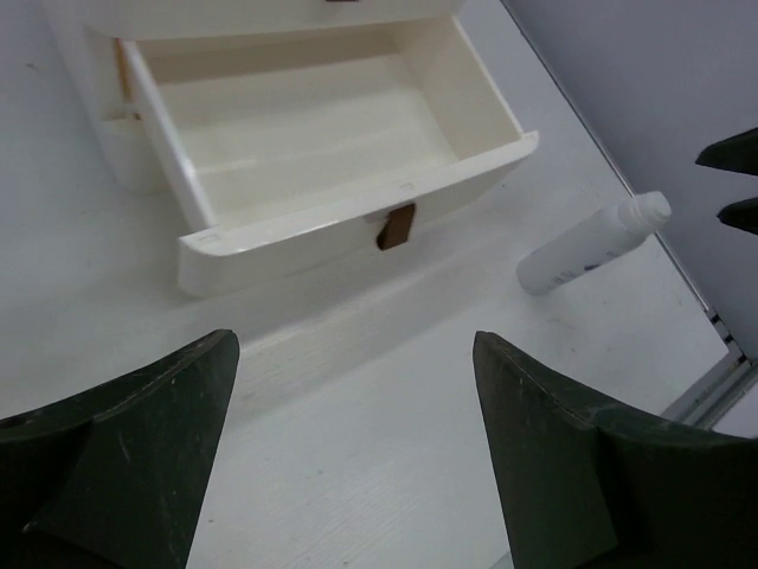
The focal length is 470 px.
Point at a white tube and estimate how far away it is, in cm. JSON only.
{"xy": [620, 228], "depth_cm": 37.8}
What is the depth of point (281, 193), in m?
0.32
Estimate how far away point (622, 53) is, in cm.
61.3
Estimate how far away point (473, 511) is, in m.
0.38
